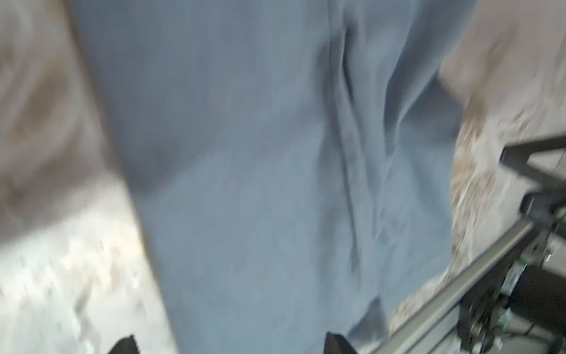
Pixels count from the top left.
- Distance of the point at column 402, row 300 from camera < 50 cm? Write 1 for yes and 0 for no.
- 1
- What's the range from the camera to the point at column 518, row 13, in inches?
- 12.6 in.
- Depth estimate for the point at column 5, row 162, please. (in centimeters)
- 10.2 cm.
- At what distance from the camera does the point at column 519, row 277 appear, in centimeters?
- 43.3 cm.
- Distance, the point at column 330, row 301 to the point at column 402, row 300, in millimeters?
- 105 mm.
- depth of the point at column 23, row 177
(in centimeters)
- 10.6 cm.
